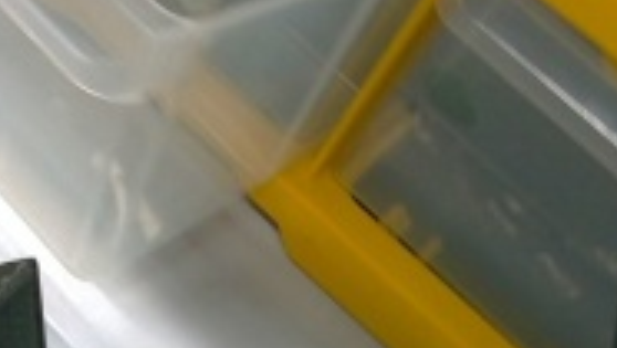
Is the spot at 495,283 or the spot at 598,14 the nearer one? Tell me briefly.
It's the spot at 598,14.
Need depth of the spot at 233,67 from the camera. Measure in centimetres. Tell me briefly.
Roughly 13.3 cm.
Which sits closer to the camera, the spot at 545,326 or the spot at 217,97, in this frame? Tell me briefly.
The spot at 217,97 is nearer.
